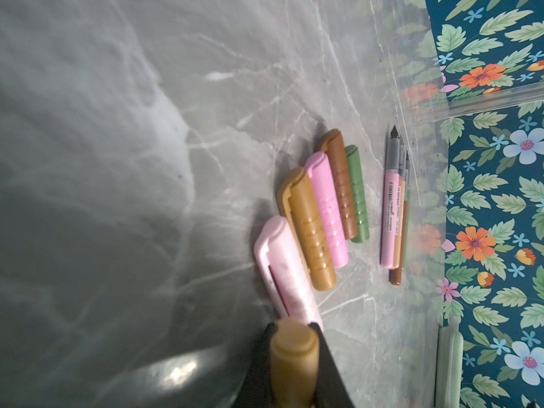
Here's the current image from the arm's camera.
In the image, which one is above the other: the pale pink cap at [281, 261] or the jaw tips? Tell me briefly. The pale pink cap at [281, 261] appears above the jaw tips in the image.
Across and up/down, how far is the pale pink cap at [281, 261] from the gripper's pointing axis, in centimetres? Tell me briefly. The gripper should go 0.4 cm left and 3.0 cm up.
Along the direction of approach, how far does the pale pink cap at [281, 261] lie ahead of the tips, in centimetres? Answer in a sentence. Ignoring sideways offset, the pale pink cap at [281, 261] is ahead of the fingertips along the gripper's pointing direction by 0.9 cm.
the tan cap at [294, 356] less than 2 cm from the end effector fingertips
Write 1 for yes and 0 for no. 0
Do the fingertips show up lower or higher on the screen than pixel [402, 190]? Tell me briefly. The fingertips are lower in the picture.
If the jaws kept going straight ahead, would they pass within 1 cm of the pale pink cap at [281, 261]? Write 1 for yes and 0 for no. 0
